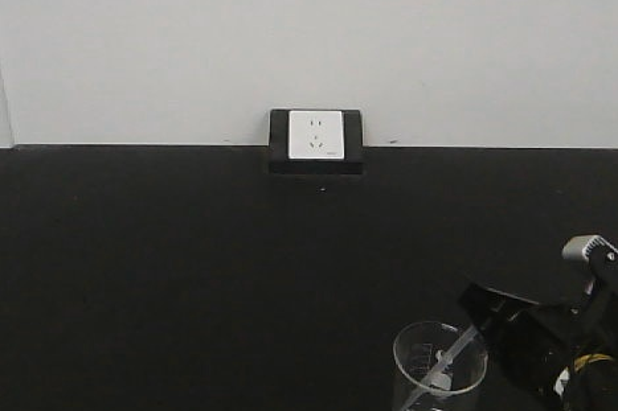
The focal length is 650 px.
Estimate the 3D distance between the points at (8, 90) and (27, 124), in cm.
6.7
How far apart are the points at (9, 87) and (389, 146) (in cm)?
62.2
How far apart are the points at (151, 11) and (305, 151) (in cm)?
31.5
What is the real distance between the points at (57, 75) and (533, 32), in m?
0.749
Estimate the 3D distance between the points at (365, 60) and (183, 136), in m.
0.326
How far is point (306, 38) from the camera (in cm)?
100.3
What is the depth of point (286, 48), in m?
1.014
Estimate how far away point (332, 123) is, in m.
1.019
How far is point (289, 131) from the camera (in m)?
1.013
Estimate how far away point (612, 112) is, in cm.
105.6
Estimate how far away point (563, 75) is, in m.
1.034
